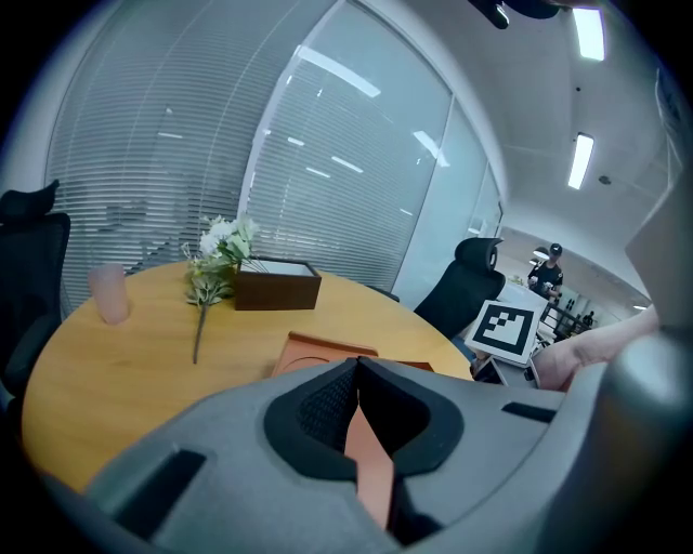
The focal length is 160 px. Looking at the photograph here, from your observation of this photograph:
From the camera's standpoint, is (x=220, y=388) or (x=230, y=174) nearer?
(x=220, y=388)

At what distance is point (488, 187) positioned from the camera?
170.1 cm

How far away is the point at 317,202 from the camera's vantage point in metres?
0.729

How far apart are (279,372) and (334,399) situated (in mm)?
117

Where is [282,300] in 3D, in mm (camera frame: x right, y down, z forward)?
(-162, 56, 375)

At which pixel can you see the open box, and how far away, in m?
[326,352], 0.213 m

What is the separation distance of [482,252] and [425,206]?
72.5 centimetres

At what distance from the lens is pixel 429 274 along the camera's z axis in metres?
1.570

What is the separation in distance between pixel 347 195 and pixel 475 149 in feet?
5.650

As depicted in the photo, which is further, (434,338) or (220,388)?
(434,338)

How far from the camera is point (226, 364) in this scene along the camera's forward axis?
0.667 ft

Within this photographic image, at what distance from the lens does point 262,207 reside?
61.1 cm

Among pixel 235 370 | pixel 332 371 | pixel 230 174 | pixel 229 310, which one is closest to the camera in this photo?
pixel 332 371

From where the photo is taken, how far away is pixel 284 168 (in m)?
0.586

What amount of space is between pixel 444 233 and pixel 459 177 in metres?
0.561

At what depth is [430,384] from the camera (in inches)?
2.52

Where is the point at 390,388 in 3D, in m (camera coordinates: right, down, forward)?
(0.020, 0.055, 0.070)

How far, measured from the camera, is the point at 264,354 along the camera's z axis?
0.251 meters
